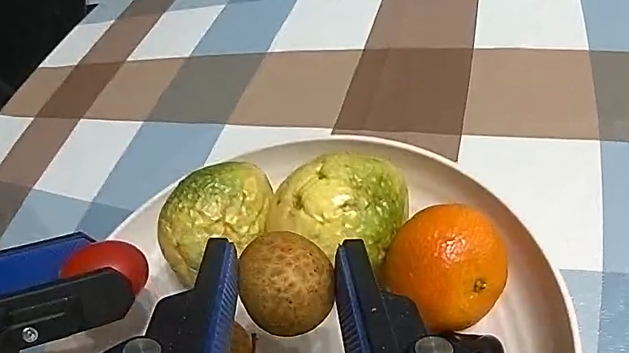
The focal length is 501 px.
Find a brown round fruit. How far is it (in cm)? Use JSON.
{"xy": [288, 282], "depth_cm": 11.9}
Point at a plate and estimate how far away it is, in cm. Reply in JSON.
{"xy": [558, 329], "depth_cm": 12.4}
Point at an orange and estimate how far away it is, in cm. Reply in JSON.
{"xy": [448, 265], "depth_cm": 13.8}
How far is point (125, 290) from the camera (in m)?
0.16
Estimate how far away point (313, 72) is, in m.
0.28
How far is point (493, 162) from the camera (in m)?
0.20
